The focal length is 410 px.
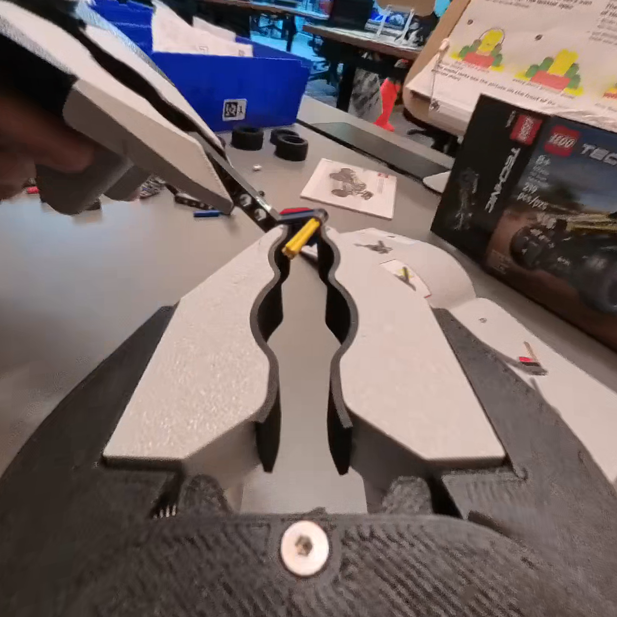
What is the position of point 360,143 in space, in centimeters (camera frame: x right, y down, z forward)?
(8.5, -27.9, 65.0)

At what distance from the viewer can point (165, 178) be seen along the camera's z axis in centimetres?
14.5

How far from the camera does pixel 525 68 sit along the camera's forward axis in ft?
1.35

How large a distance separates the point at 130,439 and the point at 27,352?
0.644ft

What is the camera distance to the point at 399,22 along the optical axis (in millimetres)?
2245

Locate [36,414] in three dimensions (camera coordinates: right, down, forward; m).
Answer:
(-0.129, 0.049, 0.196)

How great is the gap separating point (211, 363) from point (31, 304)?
0.23 meters

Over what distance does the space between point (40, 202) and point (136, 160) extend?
26.1 cm

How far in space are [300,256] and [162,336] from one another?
0.27m

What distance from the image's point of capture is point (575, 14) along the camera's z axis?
0.39 metres

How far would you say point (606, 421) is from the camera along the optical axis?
26.2 centimetres

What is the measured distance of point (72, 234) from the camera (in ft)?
1.01

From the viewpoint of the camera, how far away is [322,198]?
1.450ft

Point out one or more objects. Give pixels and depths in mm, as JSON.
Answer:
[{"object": "axle", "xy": [300, 237], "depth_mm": 130}]

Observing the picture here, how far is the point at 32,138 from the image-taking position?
135mm

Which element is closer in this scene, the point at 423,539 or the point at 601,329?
the point at 423,539
